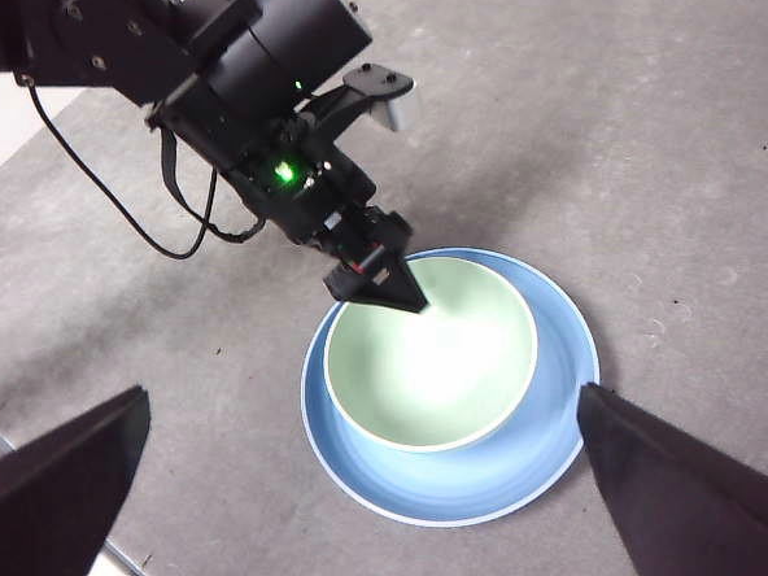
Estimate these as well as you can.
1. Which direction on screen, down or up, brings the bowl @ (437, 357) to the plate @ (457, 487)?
down
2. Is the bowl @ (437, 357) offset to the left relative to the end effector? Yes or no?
no
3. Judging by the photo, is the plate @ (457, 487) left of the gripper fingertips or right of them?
right
